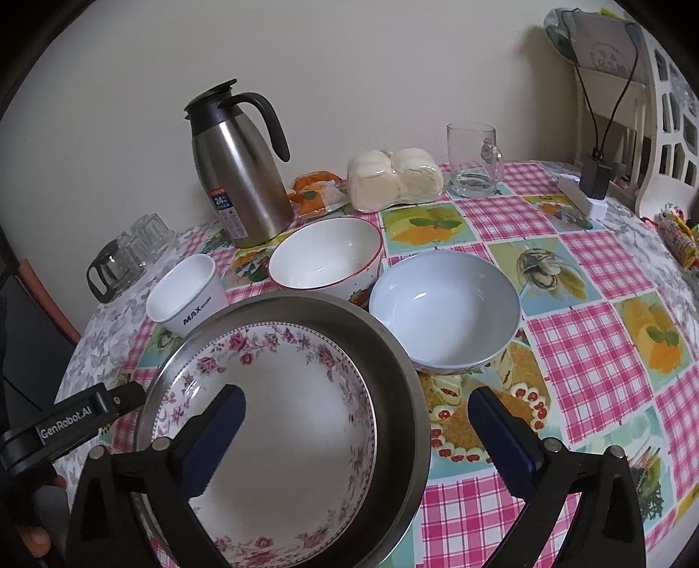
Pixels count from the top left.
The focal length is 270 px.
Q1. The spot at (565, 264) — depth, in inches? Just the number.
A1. 9.7

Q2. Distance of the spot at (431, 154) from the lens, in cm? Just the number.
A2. 49.9

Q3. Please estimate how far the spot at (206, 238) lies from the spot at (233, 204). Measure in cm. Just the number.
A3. 19.0

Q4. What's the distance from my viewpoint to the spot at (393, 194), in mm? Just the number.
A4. 372

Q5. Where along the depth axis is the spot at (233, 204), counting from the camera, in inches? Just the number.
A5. 14.1

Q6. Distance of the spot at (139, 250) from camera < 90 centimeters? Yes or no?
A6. yes

